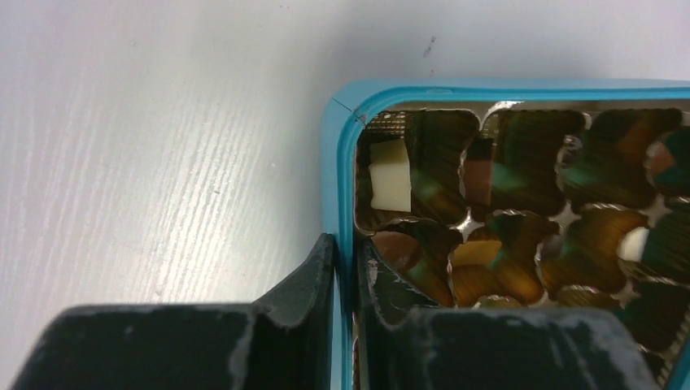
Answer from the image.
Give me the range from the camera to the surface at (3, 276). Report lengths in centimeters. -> 16.6
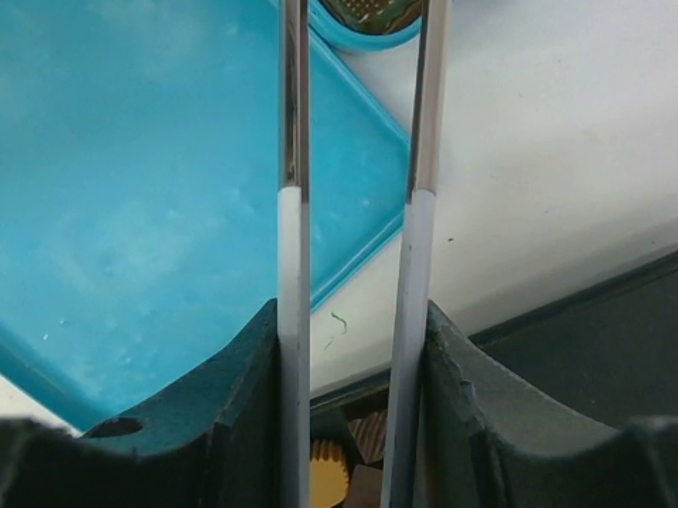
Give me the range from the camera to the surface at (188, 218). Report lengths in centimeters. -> 24.7
